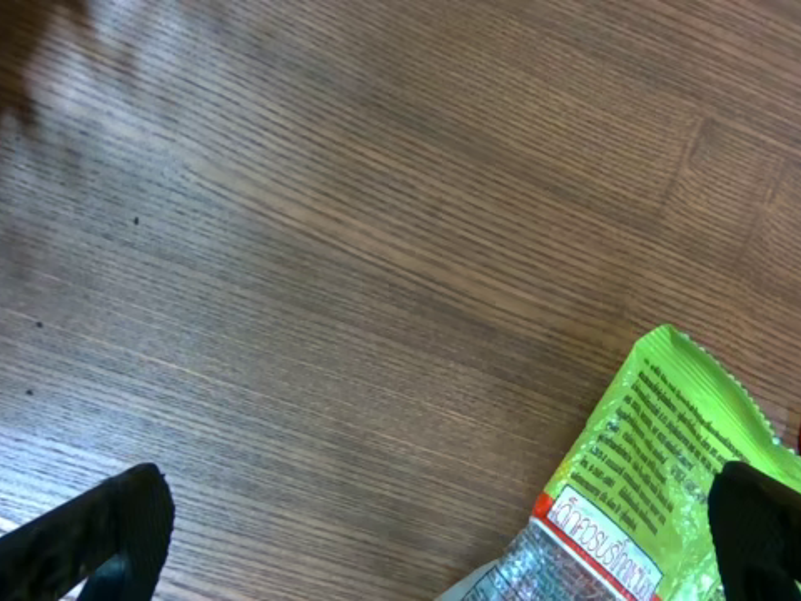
fingertip aim correction toward the green snack bag at pixel <614, 543> (centimetres; positive means right and down)	5, 7
the green snack bag at pixel <614, 543> forward distance from tips along the gripper's axis (centimetres)	5
